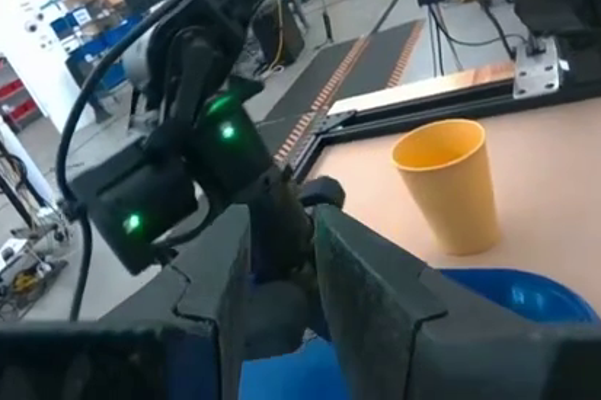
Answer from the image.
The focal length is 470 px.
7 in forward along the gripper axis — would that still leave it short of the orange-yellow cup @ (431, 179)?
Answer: yes
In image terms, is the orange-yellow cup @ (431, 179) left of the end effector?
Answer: no
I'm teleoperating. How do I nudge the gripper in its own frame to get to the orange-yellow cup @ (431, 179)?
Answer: 6.1 in to the right, 4.4 in down, 10.8 in forward
